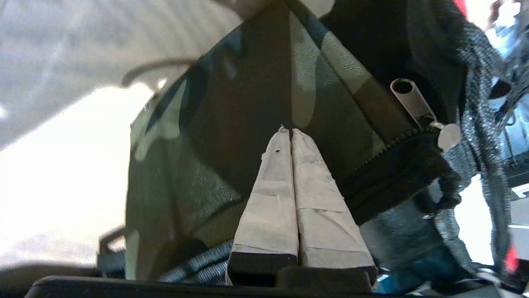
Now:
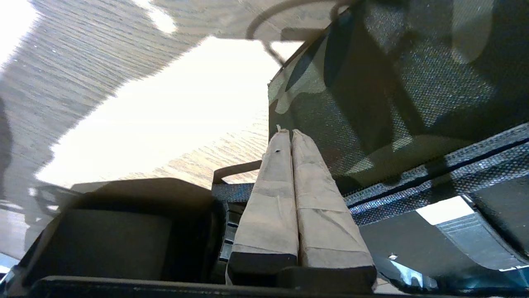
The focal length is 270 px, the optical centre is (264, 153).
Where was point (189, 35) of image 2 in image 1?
[15, 112]
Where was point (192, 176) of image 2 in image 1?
[57, 257]
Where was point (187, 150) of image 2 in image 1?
[44, 227]
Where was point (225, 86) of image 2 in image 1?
[78, 158]
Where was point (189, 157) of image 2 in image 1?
[47, 234]
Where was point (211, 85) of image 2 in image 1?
[59, 158]
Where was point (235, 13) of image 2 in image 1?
[72, 90]
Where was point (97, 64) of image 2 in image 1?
out of view
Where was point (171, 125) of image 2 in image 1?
[13, 205]
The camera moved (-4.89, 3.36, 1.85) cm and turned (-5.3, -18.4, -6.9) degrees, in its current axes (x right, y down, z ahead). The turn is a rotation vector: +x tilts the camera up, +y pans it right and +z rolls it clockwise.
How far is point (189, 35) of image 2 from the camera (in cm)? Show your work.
Same point in image 1: (15, 112)
Lens distortion: small
Without the rotation = (15, 112) rotated by (5.3, 18.4, 6.9) degrees = (145, 76)
Disparity in x = 145 - 189 = -44 px
Pixels from centre = 145 - 264 = -119 px
Depth = (focal length * move right - pixels from centre * move ahead) / disparity = (270 * (-4.89) - (-119) * 1.85) / (-44) = (-1320.3 - (-220.15)) / (-44) = -1100.15 / (-44) = 25.0 cm
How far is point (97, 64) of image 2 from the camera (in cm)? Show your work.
Same point in image 1: out of view, so can't triangulate
Depth ~ 27.0 cm
